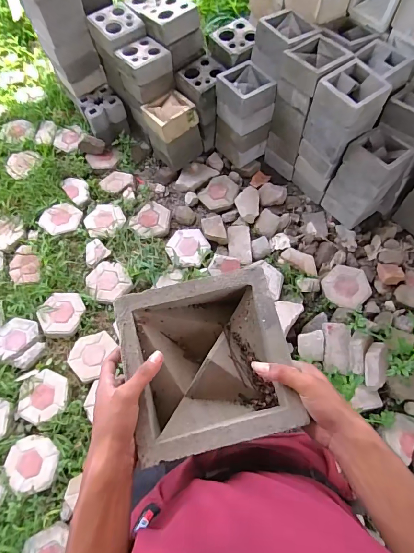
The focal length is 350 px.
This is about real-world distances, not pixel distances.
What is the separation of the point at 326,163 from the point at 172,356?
1420mm

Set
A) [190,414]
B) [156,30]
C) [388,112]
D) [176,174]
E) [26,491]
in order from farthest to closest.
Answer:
[176,174]
[156,30]
[388,112]
[26,491]
[190,414]

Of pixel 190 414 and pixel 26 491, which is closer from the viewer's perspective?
pixel 190 414

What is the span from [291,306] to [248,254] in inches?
13.17

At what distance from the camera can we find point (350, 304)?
158.7 centimetres

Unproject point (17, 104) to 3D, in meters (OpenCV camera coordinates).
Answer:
(-1.174, -1.061, 2.165)

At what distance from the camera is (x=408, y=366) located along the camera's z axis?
1.332m

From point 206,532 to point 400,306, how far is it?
150.1cm

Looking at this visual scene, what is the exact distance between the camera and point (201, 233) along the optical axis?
5.665ft

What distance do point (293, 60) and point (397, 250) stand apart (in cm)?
94.9

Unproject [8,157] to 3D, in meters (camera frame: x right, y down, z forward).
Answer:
(-1.117, -0.667, 1.971)

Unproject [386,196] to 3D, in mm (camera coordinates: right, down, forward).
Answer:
(866, -384, 1687)

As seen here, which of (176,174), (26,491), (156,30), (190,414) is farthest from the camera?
(176,174)

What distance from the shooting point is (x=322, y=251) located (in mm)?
1721

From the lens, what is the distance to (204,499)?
0.343 m

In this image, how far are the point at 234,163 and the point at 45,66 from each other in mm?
1512

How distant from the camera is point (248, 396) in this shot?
1.475 feet

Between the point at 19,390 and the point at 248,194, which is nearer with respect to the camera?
the point at 19,390

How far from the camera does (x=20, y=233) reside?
1785 mm

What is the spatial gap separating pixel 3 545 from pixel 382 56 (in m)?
2.313

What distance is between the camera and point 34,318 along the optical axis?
157.3cm

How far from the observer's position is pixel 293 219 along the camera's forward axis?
179.3cm
